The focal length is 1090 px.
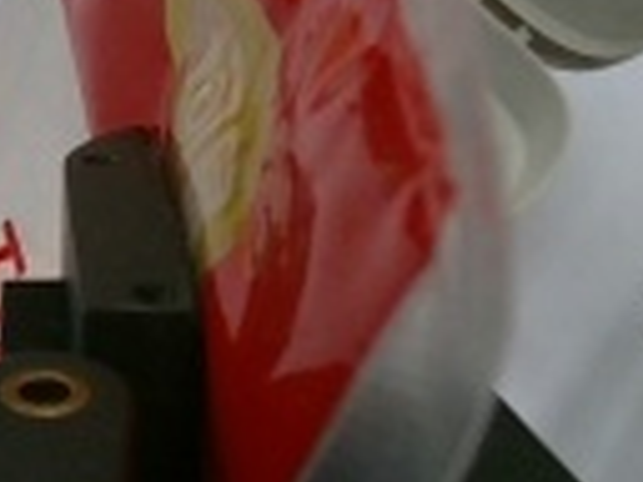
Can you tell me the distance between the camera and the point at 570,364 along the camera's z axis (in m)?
0.430

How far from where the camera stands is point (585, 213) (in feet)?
1.563

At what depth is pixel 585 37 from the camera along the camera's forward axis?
0.333 metres

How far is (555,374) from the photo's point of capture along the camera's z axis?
0.423 metres

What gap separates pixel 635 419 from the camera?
433 millimetres

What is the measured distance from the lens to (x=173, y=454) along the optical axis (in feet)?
0.284

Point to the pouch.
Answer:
[268,107]
